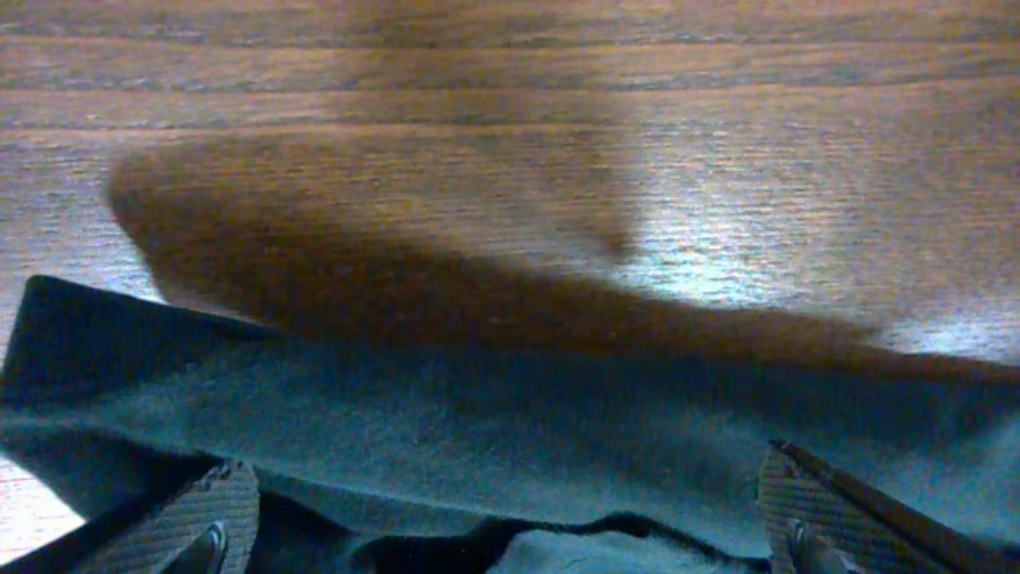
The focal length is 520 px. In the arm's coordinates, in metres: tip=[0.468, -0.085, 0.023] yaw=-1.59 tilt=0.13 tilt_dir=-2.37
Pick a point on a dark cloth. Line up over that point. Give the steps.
Dark cloth: pixel (448, 459)
Where the gripper would land: (502, 427)
Gap right in the picture ≈ -0.011 m
Gap up in the picture ≈ -0.006 m
Picture right, in the arm's axes = (cos(yaw), sin(yaw)) = (cos(-1.59), sin(-1.59)) = (-0.019, -1.000)
Picture up, in the arm's axes = (-sin(yaw), cos(yaw)) = (1.000, -0.019)
Move = gap right · picture right + gap up · picture up = -0.011 · (-0.019, -1.000) + (-0.006) · (1.000, -0.019) = (-0.006, 0.011) m
New position = tip + move = (0.468, -0.085) + (-0.006, 0.011) = (0.462, -0.074) m
Length of the move = √((-0.006)² + 0.011²) = 0.013 m
Lined up to begin with (within 0.02 m)? 0.013 < 0.02, so yes
